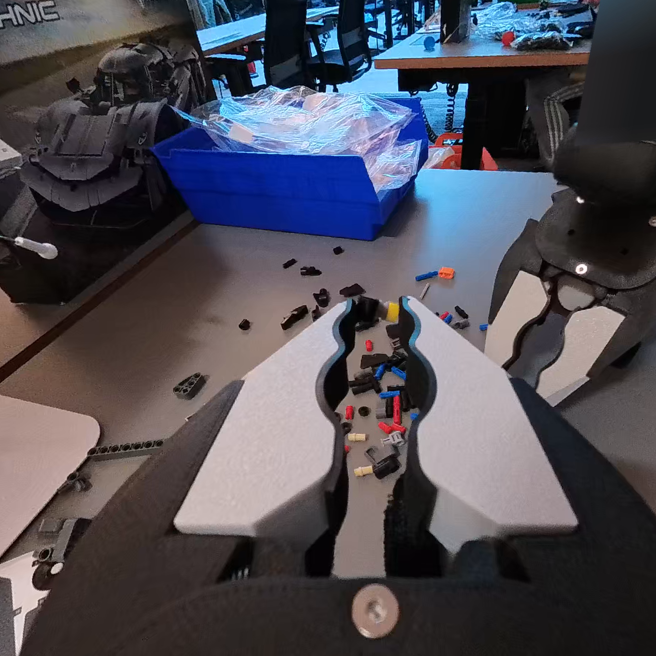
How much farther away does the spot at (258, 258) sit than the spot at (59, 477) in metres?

0.184 metres.

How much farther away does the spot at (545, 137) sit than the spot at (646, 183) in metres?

1.552 metres.

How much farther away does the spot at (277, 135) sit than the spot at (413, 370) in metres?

0.363 metres.

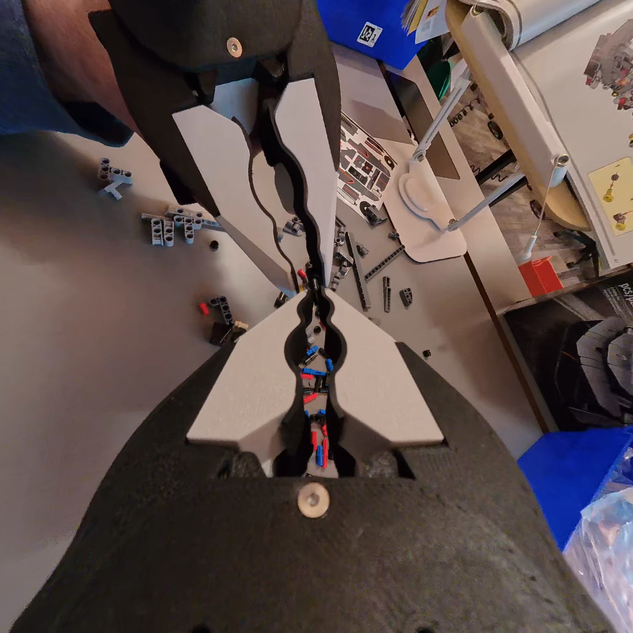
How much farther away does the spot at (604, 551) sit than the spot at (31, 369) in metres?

0.054 metres.

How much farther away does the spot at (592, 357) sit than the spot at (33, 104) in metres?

0.227 metres.

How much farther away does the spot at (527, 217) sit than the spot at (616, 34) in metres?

2.502 metres.

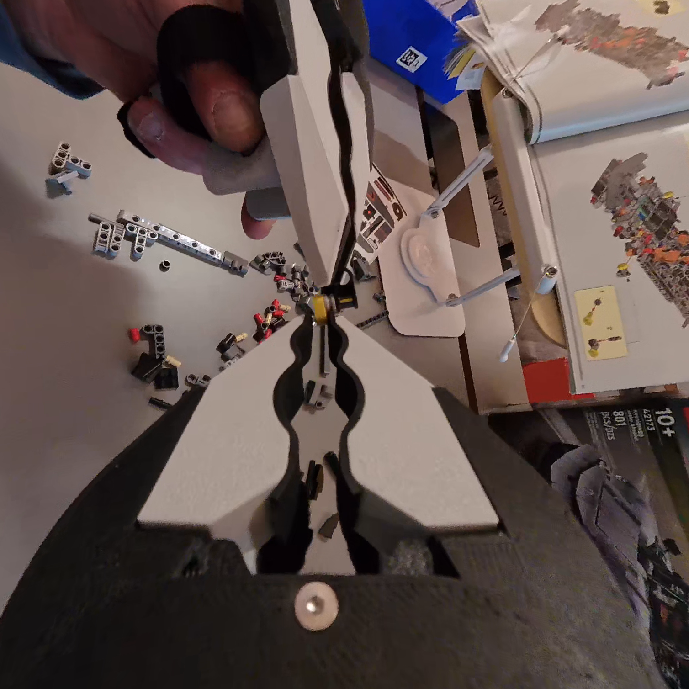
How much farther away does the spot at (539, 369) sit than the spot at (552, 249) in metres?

1.803 metres.

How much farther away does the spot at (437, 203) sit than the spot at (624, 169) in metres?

0.167 metres.

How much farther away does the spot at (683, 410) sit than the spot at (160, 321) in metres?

0.111 metres.

